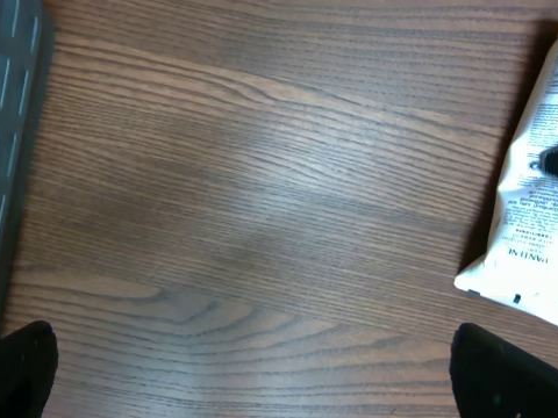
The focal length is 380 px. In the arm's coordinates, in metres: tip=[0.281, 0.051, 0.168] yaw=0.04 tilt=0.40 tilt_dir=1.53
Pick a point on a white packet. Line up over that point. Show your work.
White packet: pixel (551, 216)
Spot straight below the gripper: (239, 243)
Gap right in the picture ≈ 0.209 m
Gap up in the picture ≈ 0.023 m
Picture right, in the arm's axes = (cos(yaw), sin(yaw)) = (cos(0.04), sin(0.04)) = (0.999, 0.040)
Picture up, in the arm's axes = (-sin(yaw), cos(yaw)) = (-0.040, 0.999)
Move = gap right * picture right + gap up * picture up = 0.209 * (0.999, 0.040) + 0.023 * (-0.040, 0.999) = (0.208, 0.031) m
Target = tip + move = (0.281, 0.051) + (0.208, 0.031) = (0.489, 0.082) m
Length of the move = sqrt(0.208^2 + 0.031^2) = 0.210 m
Already lined up (within 0.02 m)? 0.210 >= 0.02, so no
